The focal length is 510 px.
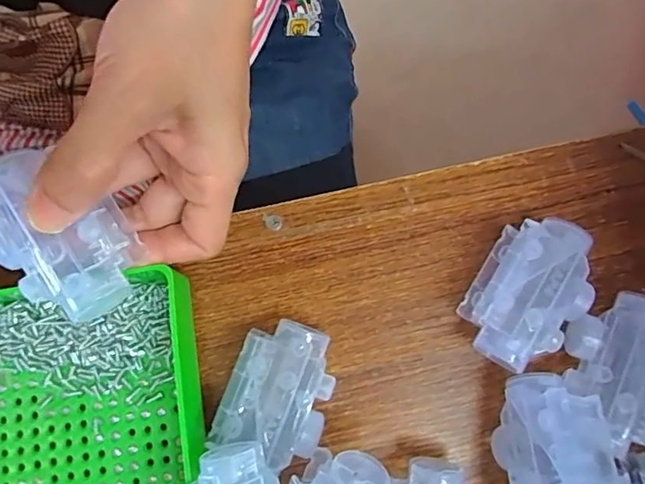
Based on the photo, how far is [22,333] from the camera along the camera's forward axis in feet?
0.779

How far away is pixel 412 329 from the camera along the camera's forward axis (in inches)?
9.87

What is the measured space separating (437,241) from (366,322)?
2.13 inches

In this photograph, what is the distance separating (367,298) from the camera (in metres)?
0.254

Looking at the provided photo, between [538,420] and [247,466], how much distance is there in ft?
0.388

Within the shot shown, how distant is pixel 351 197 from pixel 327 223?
0.019m

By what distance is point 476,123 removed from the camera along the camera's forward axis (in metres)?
1.007

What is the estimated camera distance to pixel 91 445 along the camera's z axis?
0.769 feet

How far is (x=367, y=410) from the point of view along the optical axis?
24.7 centimetres

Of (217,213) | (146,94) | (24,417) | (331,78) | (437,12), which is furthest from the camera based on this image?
(437,12)

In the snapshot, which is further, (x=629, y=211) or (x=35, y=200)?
(x=629, y=211)

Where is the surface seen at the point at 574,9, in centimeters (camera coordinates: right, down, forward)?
(52.0, -47.9, 103.0)

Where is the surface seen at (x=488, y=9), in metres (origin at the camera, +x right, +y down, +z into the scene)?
(0.350, -0.489, 1.054)

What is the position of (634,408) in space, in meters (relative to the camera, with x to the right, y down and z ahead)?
(0.132, 0.071, 0.217)

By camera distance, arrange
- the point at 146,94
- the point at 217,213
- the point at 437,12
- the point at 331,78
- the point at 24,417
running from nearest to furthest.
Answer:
1. the point at 146,94
2. the point at 217,213
3. the point at 24,417
4. the point at 331,78
5. the point at 437,12

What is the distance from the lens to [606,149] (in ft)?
0.851

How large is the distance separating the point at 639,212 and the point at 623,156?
0.030 meters

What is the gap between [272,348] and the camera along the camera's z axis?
0.224m

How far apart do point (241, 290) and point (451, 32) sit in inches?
37.39

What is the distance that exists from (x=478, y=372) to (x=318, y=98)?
21.6 cm

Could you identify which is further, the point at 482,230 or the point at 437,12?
the point at 437,12

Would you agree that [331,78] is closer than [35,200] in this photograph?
No

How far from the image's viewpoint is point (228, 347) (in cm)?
25.2
